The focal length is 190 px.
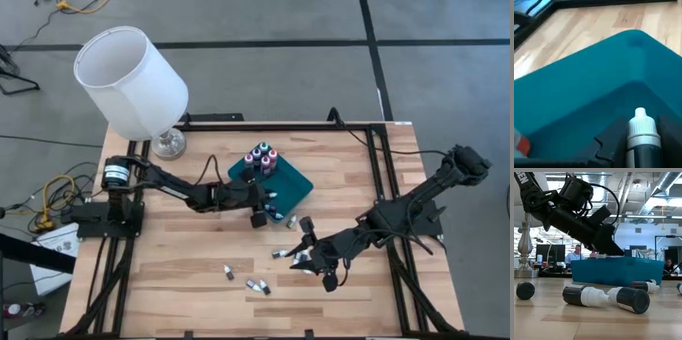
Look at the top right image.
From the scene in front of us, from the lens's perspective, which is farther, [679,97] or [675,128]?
[679,97]

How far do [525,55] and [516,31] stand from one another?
0.081 metres

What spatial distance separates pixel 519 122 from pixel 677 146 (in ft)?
0.624

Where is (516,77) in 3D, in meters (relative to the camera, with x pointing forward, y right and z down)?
(0.329, -0.131, -0.011)

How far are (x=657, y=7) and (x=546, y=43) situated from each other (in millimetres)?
238

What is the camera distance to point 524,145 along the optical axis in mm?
203

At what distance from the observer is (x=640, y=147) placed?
0.082 m

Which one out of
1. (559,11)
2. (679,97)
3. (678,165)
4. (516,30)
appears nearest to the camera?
(678,165)

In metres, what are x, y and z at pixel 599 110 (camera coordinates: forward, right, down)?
(0.227, 0.002, 0.031)

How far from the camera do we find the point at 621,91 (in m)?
0.238

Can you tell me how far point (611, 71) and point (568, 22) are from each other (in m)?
0.254

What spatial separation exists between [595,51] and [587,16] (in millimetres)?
256

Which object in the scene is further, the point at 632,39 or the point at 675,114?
the point at 632,39

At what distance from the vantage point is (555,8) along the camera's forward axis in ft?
1.660

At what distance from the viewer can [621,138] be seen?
74mm

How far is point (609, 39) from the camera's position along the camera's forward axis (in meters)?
0.210

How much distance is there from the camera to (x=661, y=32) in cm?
31.5

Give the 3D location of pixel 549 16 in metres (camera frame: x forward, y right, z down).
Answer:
(0.487, -0.117, -0.164)

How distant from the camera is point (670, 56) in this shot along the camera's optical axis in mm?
169

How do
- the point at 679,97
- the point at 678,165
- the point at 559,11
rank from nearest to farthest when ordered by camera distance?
the point at 678,165 < the point at 679,97 < the point at 559,11

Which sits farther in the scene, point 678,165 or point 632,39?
point 632,39

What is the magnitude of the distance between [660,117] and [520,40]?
1.256ft

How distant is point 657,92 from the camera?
215 millimetres
